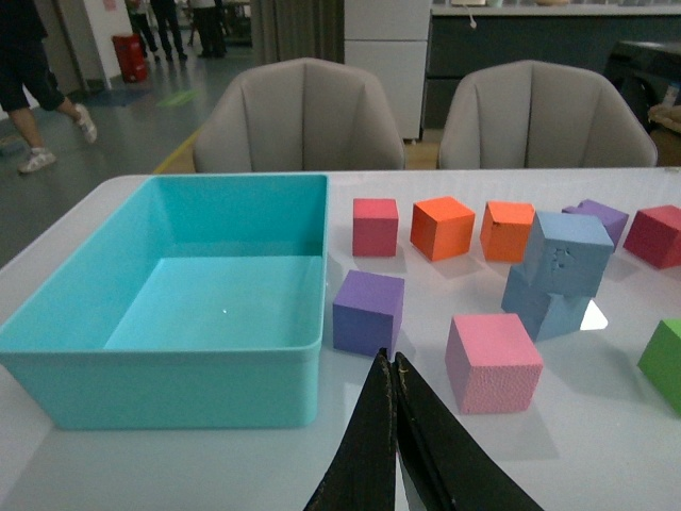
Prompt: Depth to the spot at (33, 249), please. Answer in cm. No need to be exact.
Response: 61 cm

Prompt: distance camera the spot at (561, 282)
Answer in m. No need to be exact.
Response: 0.40 m

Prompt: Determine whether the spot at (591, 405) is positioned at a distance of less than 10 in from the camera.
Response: Nope

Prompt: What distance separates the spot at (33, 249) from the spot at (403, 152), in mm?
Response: 691 mm

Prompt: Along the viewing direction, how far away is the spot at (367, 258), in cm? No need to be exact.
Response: 58 cm

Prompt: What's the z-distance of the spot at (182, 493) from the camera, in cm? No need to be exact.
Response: 32 cm

